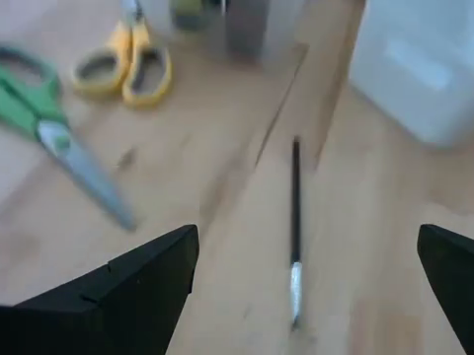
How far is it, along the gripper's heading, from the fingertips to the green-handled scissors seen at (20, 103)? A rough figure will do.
5 inches.
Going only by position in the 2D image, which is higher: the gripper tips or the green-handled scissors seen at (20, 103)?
The green-handled scissors seen at (20, 103).
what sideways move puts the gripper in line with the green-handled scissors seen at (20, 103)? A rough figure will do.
Left by 8 inches.
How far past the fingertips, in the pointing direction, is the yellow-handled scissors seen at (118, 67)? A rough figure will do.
7 inches.
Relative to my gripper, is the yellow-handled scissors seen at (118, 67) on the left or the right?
Left.
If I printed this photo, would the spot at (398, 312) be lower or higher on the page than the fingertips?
Lower.
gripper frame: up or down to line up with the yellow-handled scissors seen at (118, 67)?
Up.
